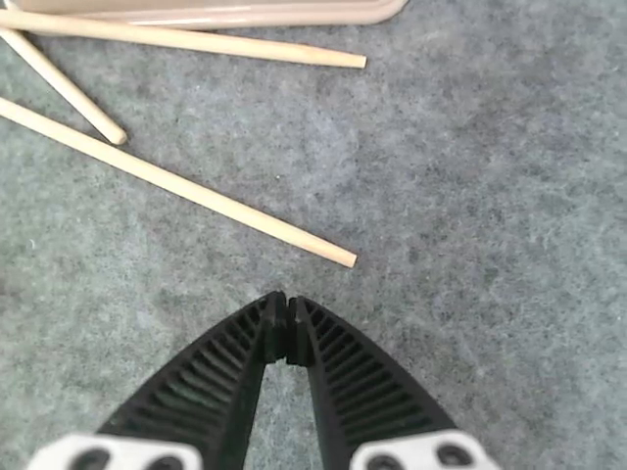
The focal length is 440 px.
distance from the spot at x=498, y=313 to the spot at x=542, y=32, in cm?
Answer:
9.8 centimeters
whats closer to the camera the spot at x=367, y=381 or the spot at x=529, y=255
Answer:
The spot at x=367, y=381
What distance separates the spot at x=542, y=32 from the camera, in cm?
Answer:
15.3 centimeters
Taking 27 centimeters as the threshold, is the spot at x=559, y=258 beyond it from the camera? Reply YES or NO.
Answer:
NO
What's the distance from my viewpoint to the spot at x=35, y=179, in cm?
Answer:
14.8 centimeters
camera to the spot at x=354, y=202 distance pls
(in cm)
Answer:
14.5 centimeters
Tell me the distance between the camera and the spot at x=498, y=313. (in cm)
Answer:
13.9 centimeters
